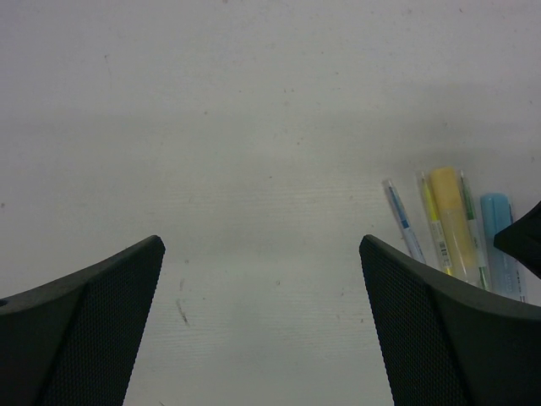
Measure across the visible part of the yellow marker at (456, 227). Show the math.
Physical size ≈ 2.3 cm
Opposite edges: (444, 230), (467, 225)
Apparent size = sqrt((467 - 444)^2 + (230 - 225)^2) = 24 px
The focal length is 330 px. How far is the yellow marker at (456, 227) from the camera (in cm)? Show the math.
Depth = focal length * physical size / apparent size = 330 * 2.3 / 24 = 31.6 cm
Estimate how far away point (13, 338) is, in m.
0.067
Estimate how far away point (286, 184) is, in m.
0.337
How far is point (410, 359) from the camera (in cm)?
9.7
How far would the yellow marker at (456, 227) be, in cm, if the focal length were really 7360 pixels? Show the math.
Depth = focal length * physical size / apparent size = 7360 * 2.3 / 24 = 705.3 cm
